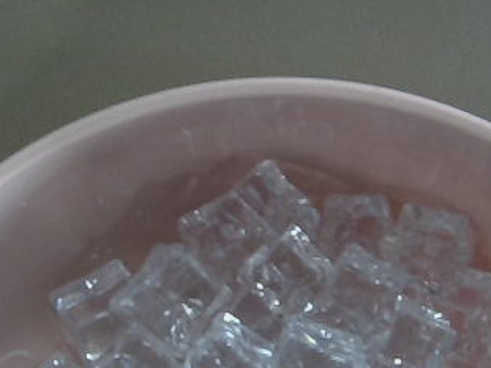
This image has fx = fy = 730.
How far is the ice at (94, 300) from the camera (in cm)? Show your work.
Actual size ≈ 1.9 cm
Edges: (83, 278), (114, 337)
Apparent size = √((114 − 83)² + (337 − 278)²) = 67 px
Distance = focal length × actual size ÷ apparent size = 730 × 1.9 ÷ 67 = 20.7 cm
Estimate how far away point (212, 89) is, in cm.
14.6
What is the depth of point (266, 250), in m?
0.20
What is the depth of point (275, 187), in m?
0.20
